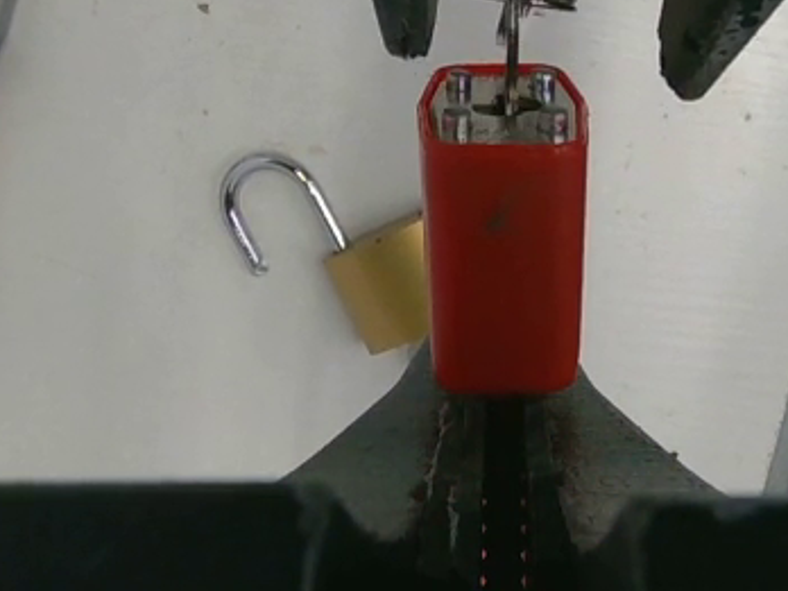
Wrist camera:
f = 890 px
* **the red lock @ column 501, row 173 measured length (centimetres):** 4
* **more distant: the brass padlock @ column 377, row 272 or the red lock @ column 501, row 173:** brass padlock
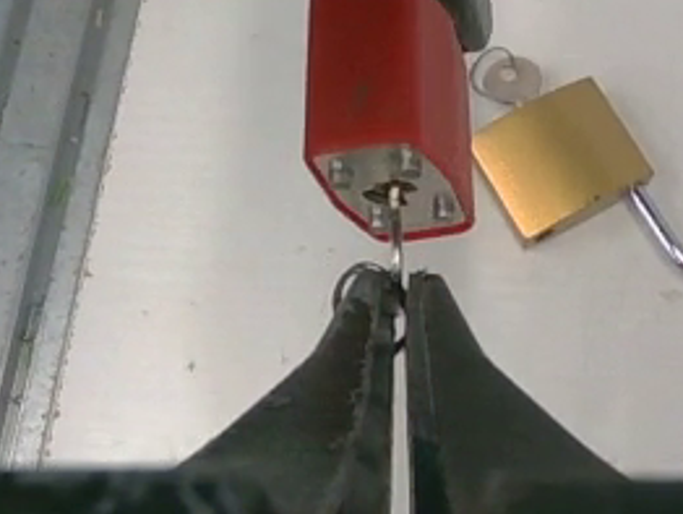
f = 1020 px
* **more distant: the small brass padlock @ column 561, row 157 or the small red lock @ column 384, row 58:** small brass padlock
